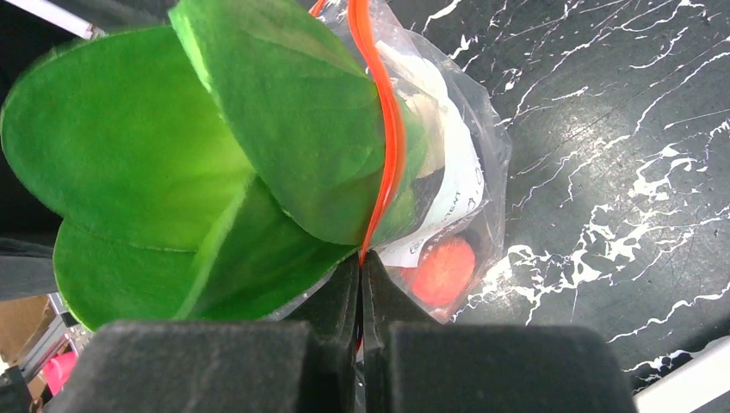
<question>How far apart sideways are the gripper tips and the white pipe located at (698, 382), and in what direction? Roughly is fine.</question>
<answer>10 inches to the right or so.</answer>
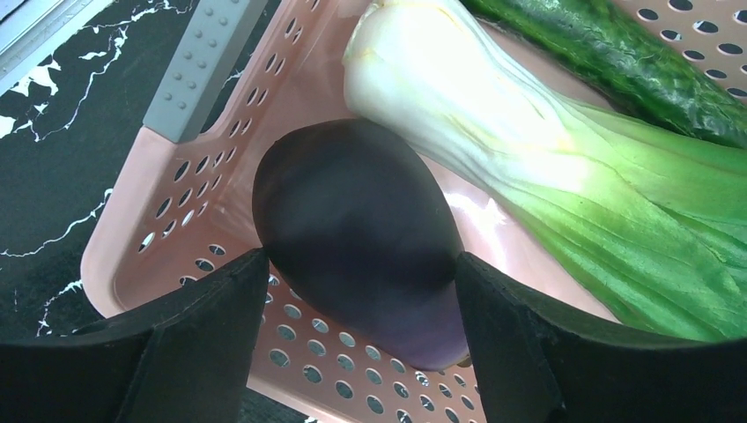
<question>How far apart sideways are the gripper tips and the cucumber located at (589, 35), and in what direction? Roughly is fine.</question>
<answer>4 inches to the right or so.</answer>
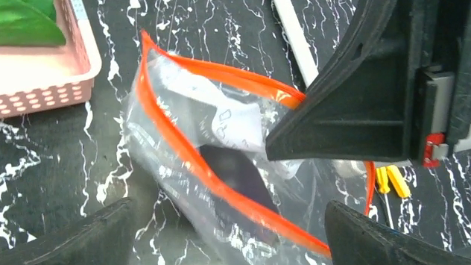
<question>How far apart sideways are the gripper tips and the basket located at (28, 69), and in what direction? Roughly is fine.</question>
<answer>10 inches to the left or so.</answer>
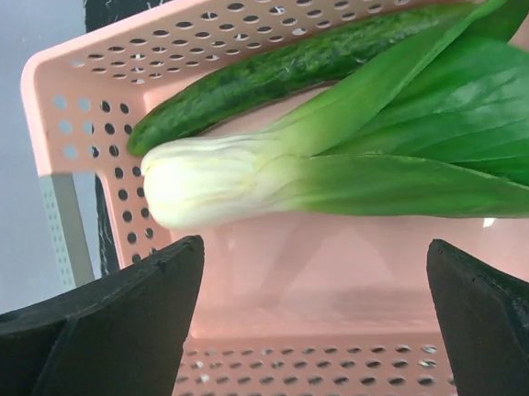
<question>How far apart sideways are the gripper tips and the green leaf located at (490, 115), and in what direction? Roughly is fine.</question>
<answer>3 inches to the right or so.</answer>
